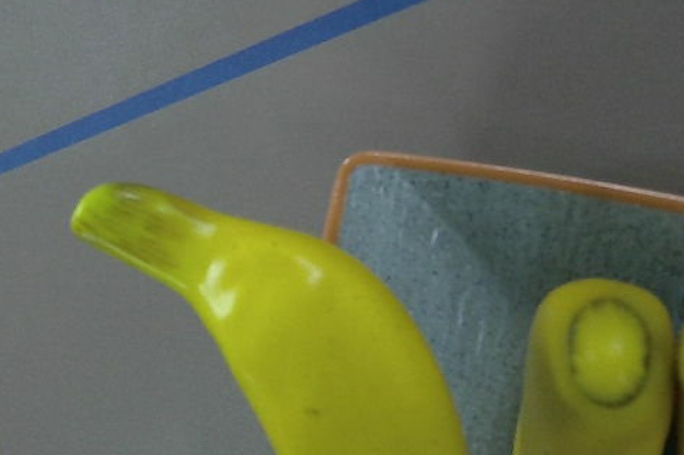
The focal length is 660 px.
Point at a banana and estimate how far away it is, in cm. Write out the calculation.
Position in the image: (336, 371)
Edge pixels: (239, 382), (373, 275)
Apparent span = √((373 - 239)² + (382 - 275)²) = 171 px
Actual span ≈ 3.5 cm
Distance from the camera = focal length × actual span / apparent span = 660 × 3.5 / 171 = 13.5 cm
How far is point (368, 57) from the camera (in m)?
0.256
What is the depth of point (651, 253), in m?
0.171
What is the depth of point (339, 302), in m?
0.134
